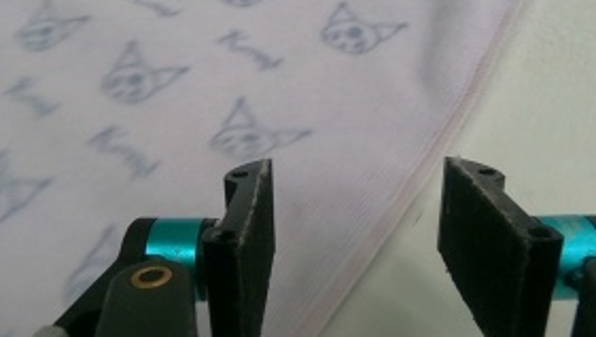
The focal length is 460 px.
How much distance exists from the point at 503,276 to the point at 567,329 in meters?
0.04

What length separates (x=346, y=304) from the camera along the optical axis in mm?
117

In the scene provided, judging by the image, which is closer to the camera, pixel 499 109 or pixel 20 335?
pixel 20 335

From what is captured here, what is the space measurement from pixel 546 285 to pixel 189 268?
56 millimetres

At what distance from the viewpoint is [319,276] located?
0.12m

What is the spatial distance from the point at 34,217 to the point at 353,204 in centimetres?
9.7

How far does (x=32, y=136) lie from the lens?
0.16m

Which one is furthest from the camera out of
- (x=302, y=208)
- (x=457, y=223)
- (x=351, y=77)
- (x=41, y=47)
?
(x=41, y=47)

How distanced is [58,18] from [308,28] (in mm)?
106

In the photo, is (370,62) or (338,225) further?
(370,62)

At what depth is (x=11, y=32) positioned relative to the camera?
19.3cm

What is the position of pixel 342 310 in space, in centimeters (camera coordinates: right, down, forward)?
(1.1, 3.6, 11.7)

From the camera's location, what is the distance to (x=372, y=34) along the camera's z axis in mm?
171

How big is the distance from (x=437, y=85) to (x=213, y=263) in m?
0.11

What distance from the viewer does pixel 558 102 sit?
0.15 meters

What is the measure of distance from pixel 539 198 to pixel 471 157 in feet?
0.07

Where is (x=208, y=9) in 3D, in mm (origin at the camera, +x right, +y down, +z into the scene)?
(-36, -64, 188)

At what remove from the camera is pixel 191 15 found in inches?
7.37

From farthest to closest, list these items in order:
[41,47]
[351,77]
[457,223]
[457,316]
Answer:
[41,47] > [351,77] > [457,316] > [457,223]

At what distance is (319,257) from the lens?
0.411ft

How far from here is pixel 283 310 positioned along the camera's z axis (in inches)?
4.66

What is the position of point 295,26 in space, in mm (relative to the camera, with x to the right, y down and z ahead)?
(-1, -54, 177)
